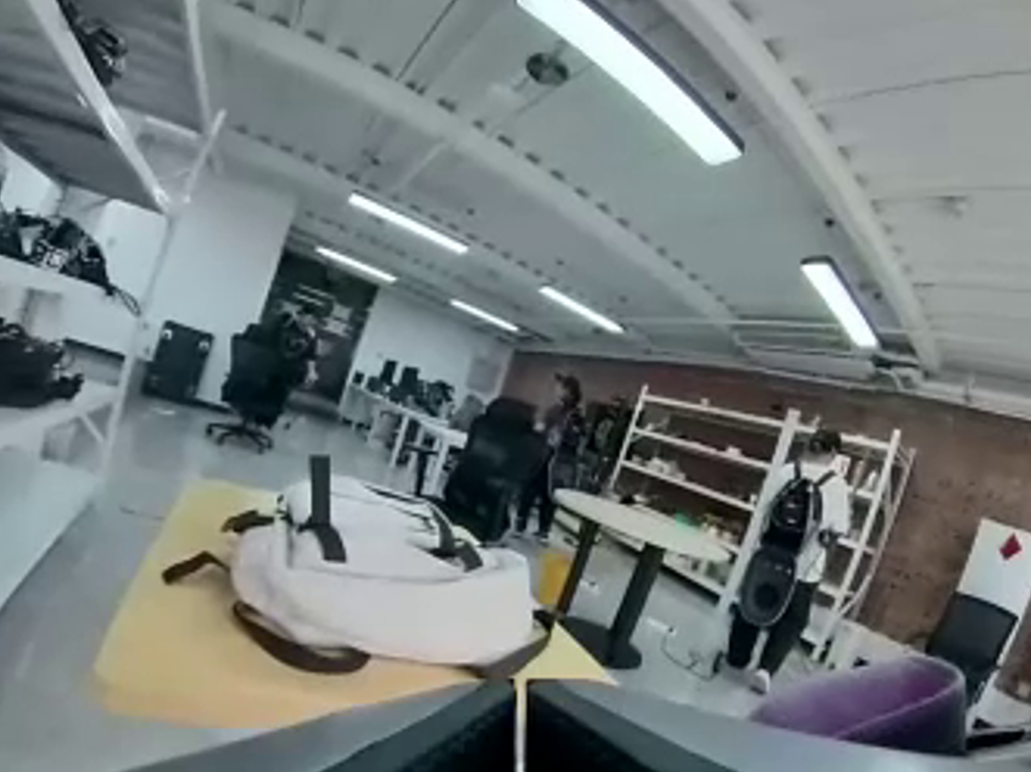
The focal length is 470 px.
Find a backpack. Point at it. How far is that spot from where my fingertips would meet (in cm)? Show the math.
Where the fingertips would meet: pixel (544, 669), depth ≈ 11.0 cm
Backpack: pixel (353, 568), depth ≈ 49.2 cm
Ahead = object depth − fingertip depth = 49.2 − 11.0 = 38.2 cm
Right of the fingertips ≈ -18.1 cm
Down from the fingertips ≈ 7.3 cm
Straight-line distance = √(ahead² + right² + down²) = √(38.2² + (-18.1)² + 7.3²) = 42.9 cm
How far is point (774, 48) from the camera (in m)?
1.503
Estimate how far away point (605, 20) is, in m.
1.365
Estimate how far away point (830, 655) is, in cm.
329.0
